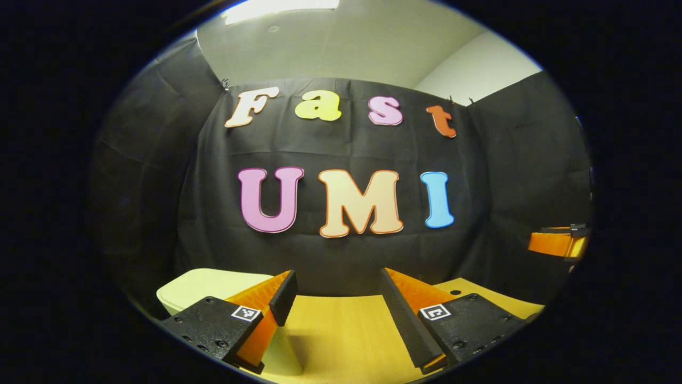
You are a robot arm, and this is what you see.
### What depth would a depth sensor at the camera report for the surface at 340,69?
~1612 mm

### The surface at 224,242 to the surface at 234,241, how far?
~68 mm

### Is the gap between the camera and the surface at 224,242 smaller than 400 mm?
No

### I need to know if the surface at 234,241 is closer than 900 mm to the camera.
Yes

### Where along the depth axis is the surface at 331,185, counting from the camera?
~663 mm

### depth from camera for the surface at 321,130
~709 mm

